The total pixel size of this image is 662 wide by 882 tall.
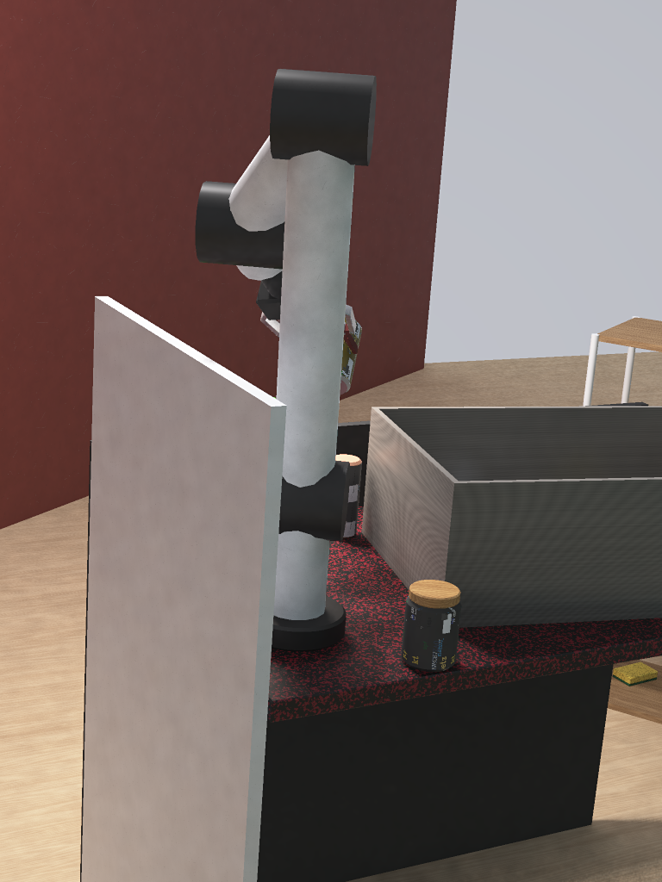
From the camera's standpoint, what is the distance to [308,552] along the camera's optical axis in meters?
1.937

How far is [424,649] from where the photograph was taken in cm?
190.1

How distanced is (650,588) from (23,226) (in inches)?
112.87

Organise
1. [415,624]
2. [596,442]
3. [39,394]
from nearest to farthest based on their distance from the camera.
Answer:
[415,624]
[596,442]
[39,394]

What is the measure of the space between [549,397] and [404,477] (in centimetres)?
475.9

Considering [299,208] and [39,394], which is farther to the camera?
[39,394]

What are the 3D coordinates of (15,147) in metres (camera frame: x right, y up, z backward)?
(-0.960, 0.891, -4.349)

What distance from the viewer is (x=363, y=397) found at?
6615mm

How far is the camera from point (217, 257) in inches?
75.85

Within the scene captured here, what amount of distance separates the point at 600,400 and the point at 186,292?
2.434 meters

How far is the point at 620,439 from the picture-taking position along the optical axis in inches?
98.22

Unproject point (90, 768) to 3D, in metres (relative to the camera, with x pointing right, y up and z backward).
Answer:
(-0.406, -0.555, -2.424)

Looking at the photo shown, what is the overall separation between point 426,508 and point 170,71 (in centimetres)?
322.9

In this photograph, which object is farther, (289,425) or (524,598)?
(524,598)

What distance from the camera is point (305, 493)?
1902 millimetres

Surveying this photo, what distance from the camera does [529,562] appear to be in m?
2.064

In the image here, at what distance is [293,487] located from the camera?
1.905m
